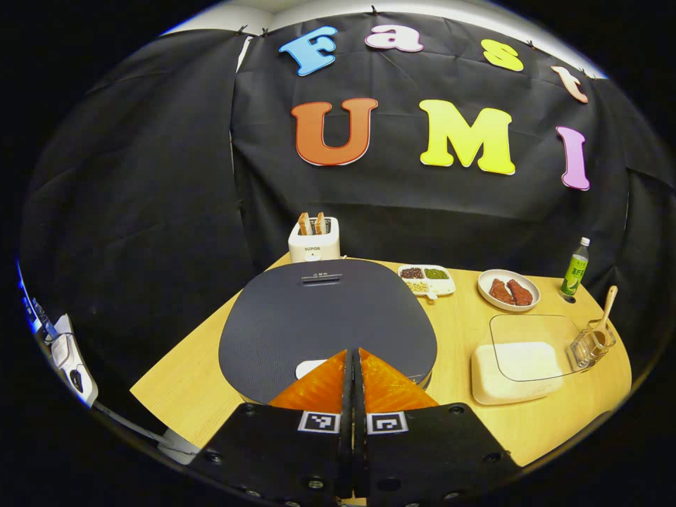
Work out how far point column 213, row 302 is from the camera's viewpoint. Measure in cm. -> 83.7 cm
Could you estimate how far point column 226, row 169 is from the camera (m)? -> 0.749 m
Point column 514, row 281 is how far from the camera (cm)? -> 49.9 cm
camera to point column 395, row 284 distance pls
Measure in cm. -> 25.7 cm
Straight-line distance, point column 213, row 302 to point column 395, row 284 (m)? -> 0.862 m
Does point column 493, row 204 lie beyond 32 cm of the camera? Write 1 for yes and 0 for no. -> 1
